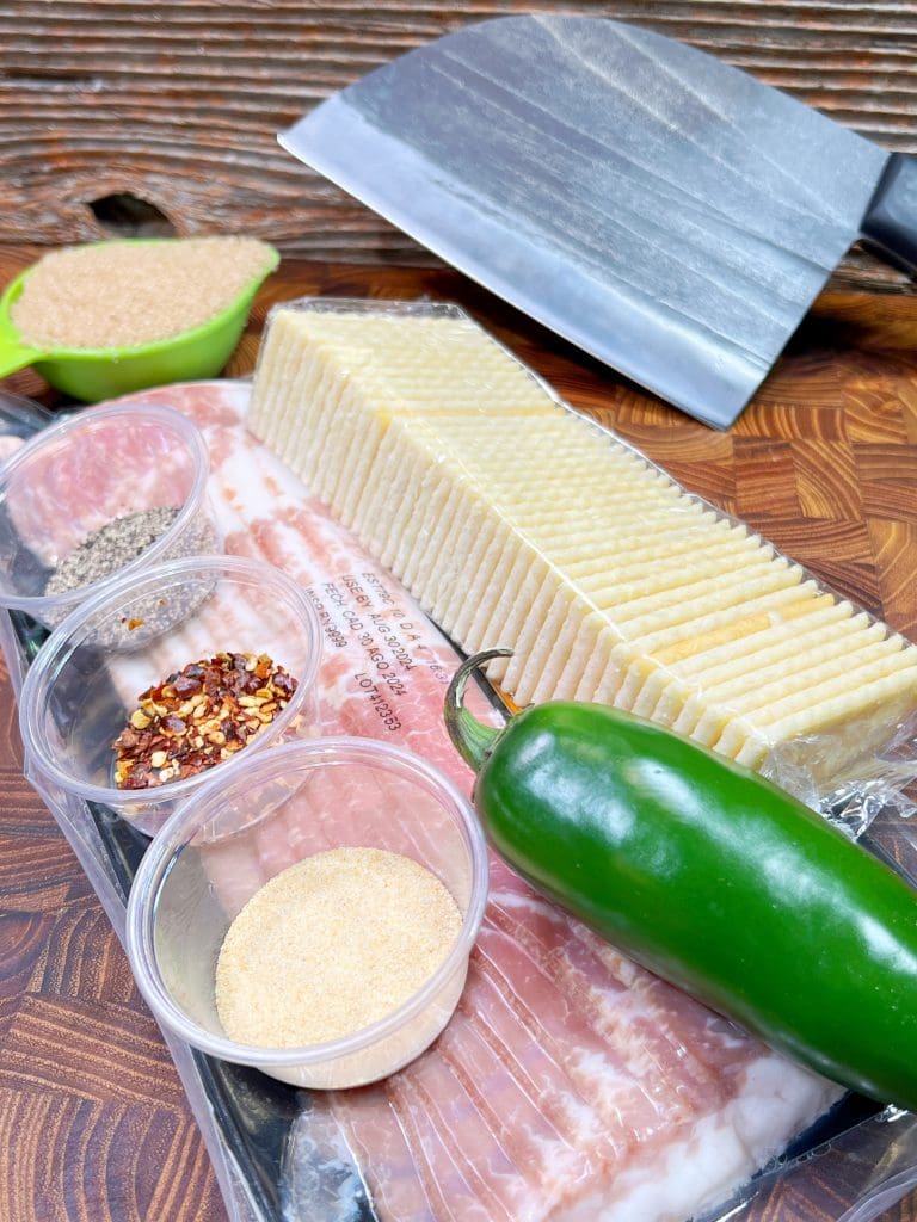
gripper aperture needed for the stainless steel blade located at 608,191? No need to be exact. -> 8 cm
gripper aperture needed for the red pepper flake located at 199,718? No need to be exact. -> 4 cm
gripper aperture needed for the small clear plastic container located at 271,844? No need to be exact. -> 7 cm
how long is the brown sugar located at 135,291
No need to be exact. -> 7 cm
Roughly how long would you say the garlic powder in container located at 332,949 is? No need to be exact. -> 5 cm
The garlic powder in container located at 332,949 or the ground black pepper in container located at 110,548: which one is farther away from the camera? -> the ground black pepper in container
